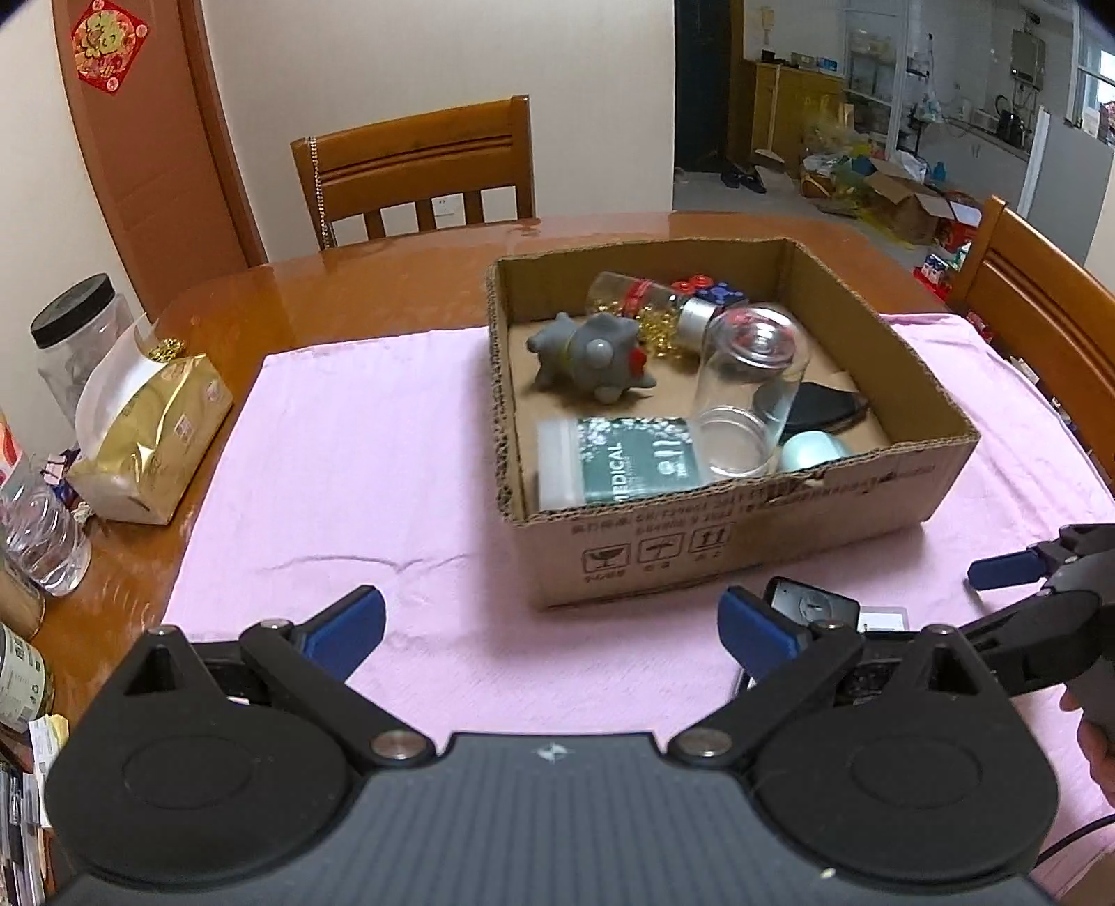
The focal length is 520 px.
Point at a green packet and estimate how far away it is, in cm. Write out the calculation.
Location: (590, 461)
Opposite edges: (539, 465), (700, 457)
Size in pixels = sqrt((700 - 539)^2 + (465 - 457)^2) = 161 px
Physical size: about 7.5 cm
Distance from the camera = focal length * physical size / size in pixels = 520 * 7.5 / 161 = 24.2 cm
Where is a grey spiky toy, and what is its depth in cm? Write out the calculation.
Location: (601, 357)
Opposite edges: (582, 324), (600, 401)
Size in pixels = sqrt((600 - 582)^2 + (401 - 324)^2) = 79 px
Physical size: about 4.8 cm
Distance from the camera = focal length * physical size / size in pixels = 520 * 4.8 / 79 = 31.6 cm
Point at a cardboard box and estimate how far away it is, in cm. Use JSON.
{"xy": [911, 423], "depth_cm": 26.1}
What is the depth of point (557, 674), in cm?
22.5
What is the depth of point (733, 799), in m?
0.048
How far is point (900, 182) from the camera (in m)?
2.150
